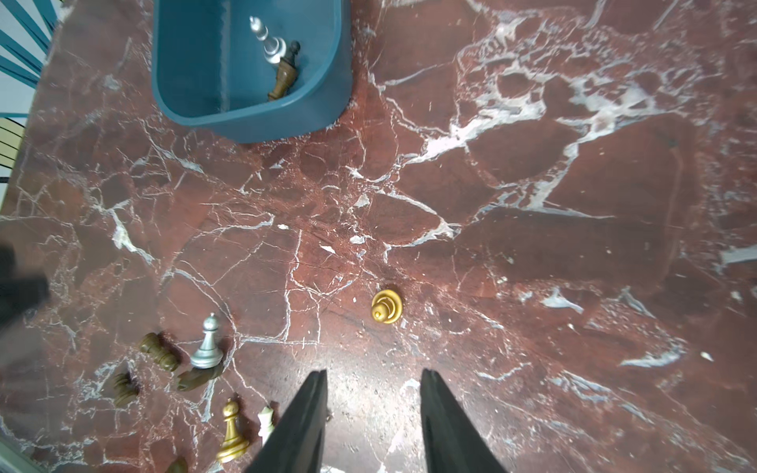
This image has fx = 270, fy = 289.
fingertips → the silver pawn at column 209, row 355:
8.1 in
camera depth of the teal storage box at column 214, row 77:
10.5 in
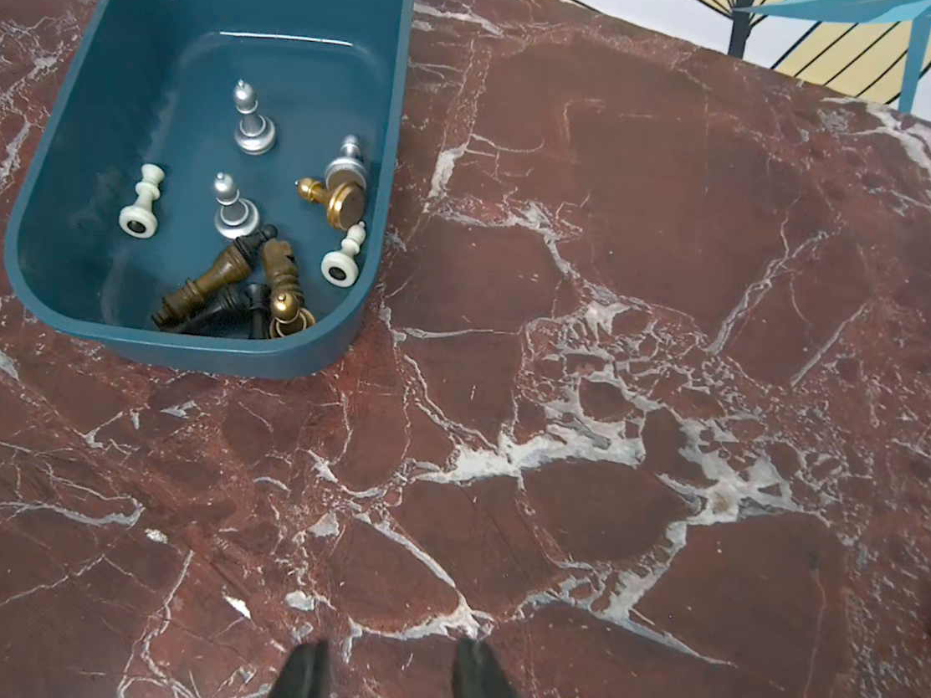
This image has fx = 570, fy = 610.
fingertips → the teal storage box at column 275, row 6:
14.6 in
